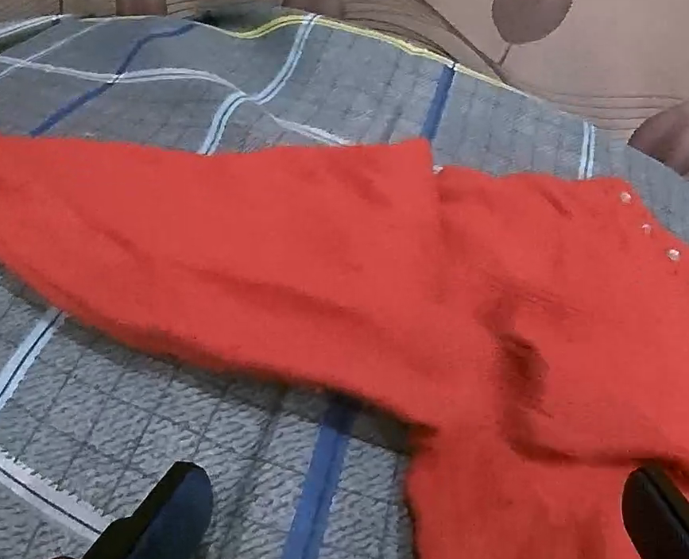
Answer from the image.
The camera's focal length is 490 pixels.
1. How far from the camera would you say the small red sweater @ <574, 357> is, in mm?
about 157 millimetres
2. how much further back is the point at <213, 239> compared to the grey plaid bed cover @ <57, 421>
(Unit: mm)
about 42 millimetres
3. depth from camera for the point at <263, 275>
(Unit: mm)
about 151 millimetres
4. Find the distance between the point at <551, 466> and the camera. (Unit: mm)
about 126 millimetres
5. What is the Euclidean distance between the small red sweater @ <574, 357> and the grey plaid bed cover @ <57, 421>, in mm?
about 169 millimetres
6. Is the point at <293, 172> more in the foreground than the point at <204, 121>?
yes
